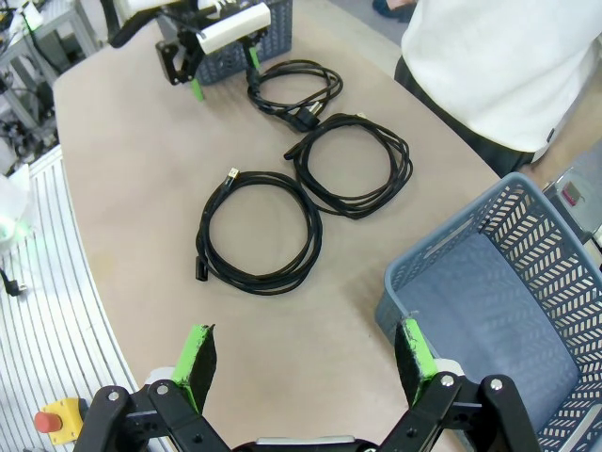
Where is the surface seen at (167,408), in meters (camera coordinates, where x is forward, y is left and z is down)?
(0.081, 0.037, 0.049)

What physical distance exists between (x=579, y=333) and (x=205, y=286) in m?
0.496

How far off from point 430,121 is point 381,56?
183.2 centimetres

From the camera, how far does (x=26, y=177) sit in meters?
0.668

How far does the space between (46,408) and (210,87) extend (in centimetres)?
65.2

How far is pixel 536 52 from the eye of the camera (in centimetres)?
33.7

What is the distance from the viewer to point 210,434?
0.073 metres

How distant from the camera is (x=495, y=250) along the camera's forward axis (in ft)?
1.382

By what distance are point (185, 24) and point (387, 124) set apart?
0.350 meters

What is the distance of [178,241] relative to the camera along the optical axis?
17.51 inches

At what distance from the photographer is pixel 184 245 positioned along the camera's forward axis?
44.3 centimetres

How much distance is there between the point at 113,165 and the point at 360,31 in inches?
89.79

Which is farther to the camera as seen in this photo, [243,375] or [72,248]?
[72,248]

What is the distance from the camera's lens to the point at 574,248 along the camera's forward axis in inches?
11.65

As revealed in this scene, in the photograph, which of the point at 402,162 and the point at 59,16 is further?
the point at 59,16

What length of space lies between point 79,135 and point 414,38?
646 mm

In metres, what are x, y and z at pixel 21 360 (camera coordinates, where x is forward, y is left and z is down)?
(0.494, 0.579, 0.262)

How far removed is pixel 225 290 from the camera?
1.361 ft

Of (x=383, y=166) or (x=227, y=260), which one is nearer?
(x=227, y=260)

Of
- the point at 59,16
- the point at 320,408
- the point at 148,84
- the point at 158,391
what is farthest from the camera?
the point at 59,16

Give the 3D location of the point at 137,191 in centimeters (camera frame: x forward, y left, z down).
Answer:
(48.3, 25.3, -6.4)

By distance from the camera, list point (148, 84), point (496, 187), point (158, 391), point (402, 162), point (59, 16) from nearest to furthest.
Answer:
point (158, 391), point (496, 187), point (402, 162), point (148, 84), point (59, 16)

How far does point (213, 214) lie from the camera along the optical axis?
452 mm
